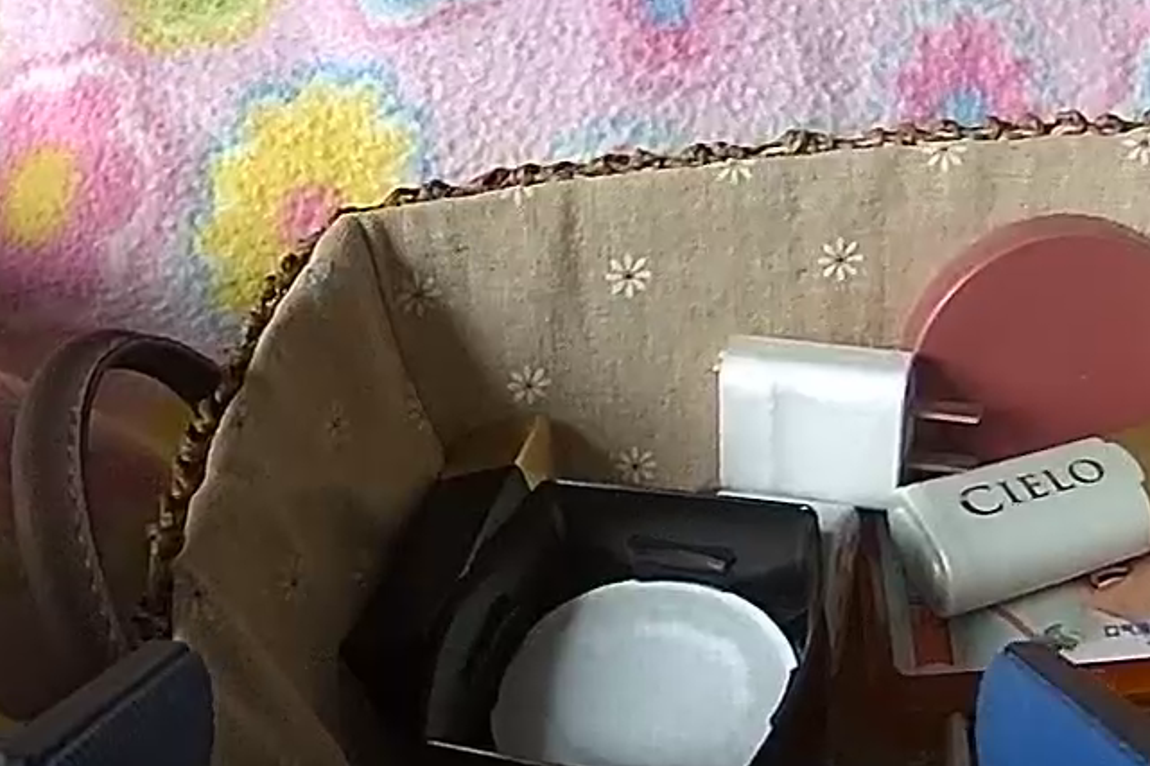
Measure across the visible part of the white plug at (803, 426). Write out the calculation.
Real size ≈ 3.8 cm
Edges: (718, 419), (908, 436)
Size in pixels = √((908 - 718)² + (436 - 419)²) = 191 px
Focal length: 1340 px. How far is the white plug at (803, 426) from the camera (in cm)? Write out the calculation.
Depth = focal length · real size / size in pixels = 1340 · 3.8 / 191 = 26.7 cm
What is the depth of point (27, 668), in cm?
19.3
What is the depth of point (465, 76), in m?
0.28
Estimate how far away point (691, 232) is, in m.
0.28
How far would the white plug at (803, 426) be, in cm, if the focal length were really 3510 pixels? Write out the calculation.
Depth = focal length · real size / size in pixels = 3510 · 3.8 / 191 = 69.8 cm
